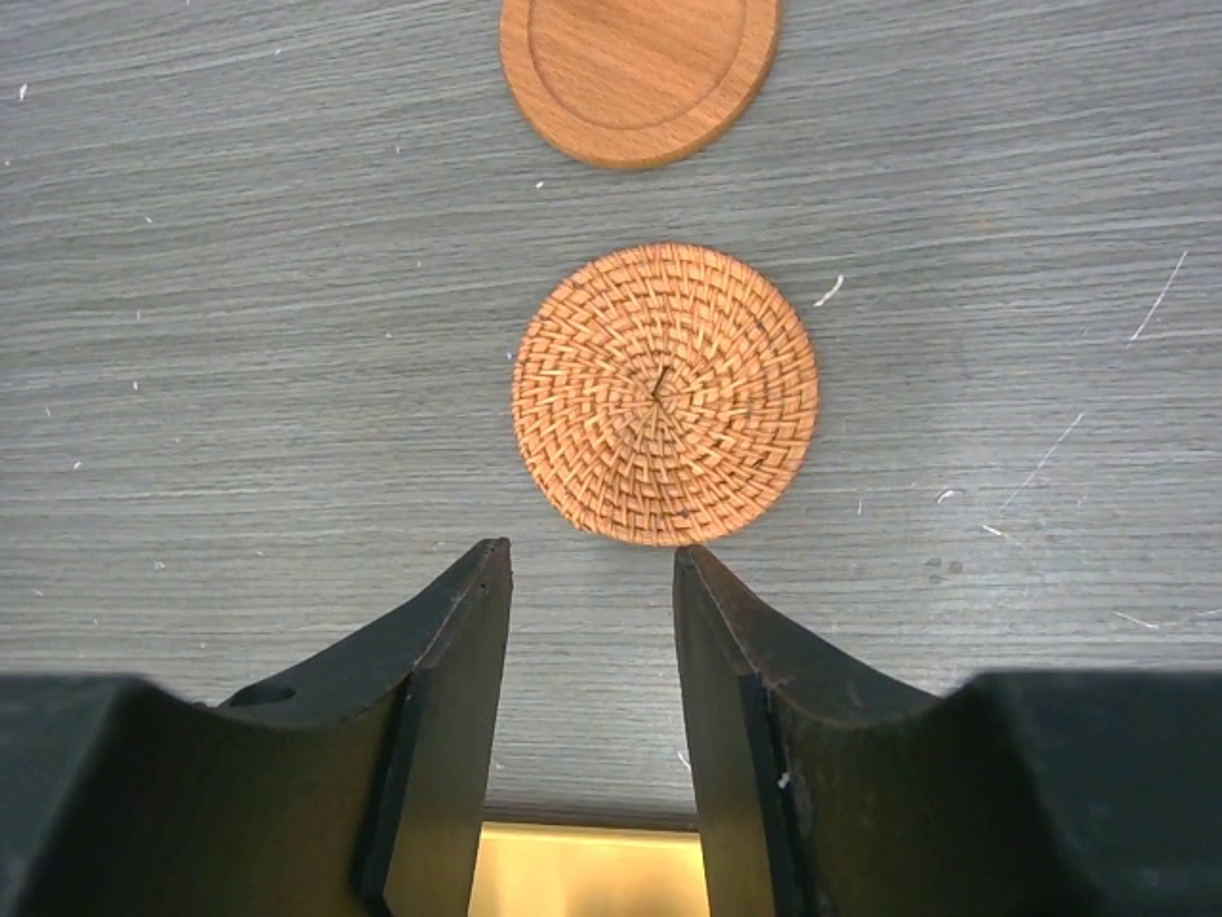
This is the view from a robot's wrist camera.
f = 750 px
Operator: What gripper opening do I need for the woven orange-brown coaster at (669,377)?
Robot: Best guess: 9.8 cm.
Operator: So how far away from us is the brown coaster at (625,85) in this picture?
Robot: Somewhere near 23.7 cm.
